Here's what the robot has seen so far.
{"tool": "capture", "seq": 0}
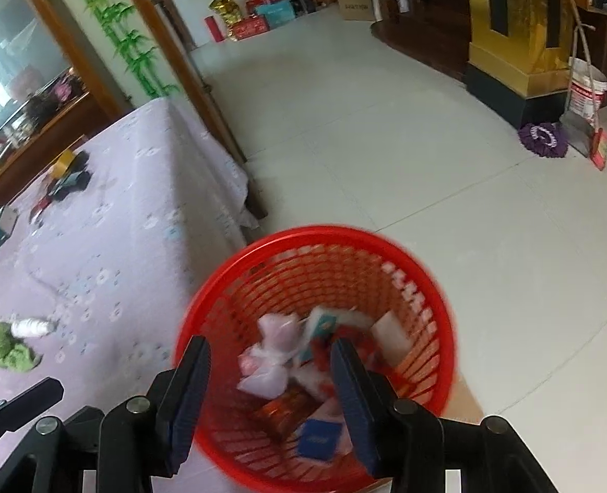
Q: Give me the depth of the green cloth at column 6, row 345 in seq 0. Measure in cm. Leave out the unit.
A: 28.8
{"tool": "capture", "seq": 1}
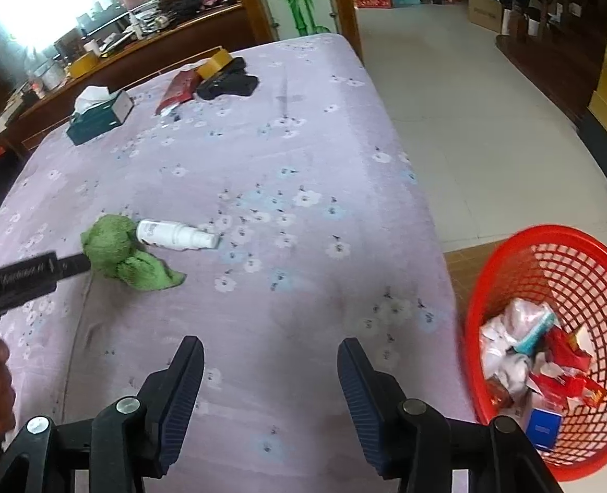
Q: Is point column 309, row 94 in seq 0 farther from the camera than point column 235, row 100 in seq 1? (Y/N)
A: Y
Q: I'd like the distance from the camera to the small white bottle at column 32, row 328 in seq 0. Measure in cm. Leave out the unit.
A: 30.3
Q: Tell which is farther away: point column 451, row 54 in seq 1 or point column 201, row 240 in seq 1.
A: point column 451, row 54 in seq 1
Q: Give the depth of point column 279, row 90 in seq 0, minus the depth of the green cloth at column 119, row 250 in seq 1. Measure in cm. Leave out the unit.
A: 181.4
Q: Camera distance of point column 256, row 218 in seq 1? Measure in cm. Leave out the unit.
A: 32.4
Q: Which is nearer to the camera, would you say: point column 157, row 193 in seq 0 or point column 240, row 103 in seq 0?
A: point column 157, row 193 in seq 0
